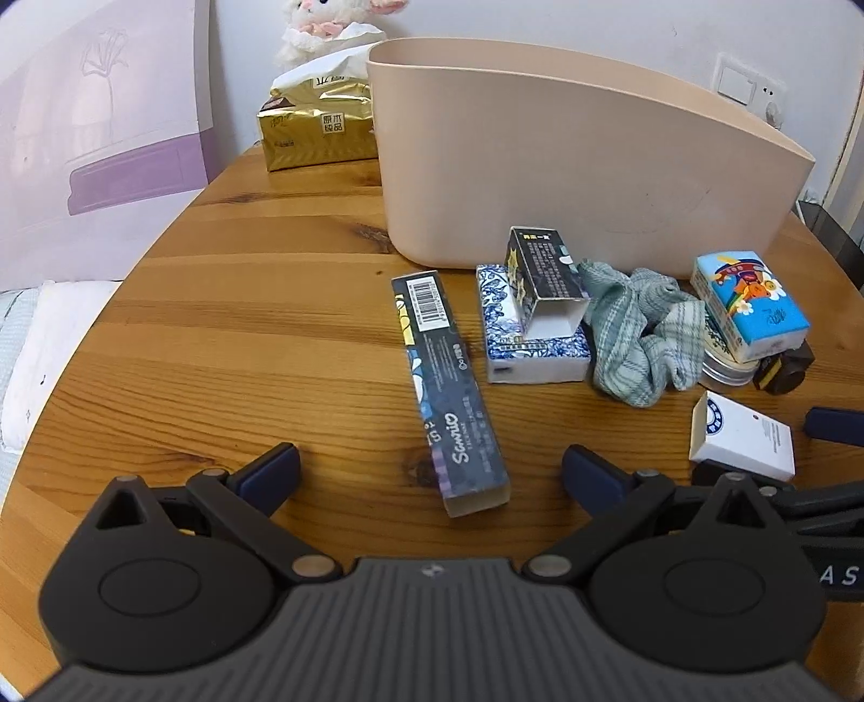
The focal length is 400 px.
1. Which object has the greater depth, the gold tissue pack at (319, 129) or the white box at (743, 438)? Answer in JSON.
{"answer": "gold tissue pack"}
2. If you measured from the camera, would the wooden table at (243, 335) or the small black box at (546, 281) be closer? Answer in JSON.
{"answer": "small black box"}
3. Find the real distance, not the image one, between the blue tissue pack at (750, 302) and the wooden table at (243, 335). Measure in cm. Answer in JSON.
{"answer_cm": 27.3}
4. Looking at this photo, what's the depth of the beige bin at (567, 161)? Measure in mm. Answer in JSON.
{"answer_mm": 165}
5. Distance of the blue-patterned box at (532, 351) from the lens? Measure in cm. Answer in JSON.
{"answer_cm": 16.9}
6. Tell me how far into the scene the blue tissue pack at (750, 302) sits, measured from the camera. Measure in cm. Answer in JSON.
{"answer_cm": 16.0}
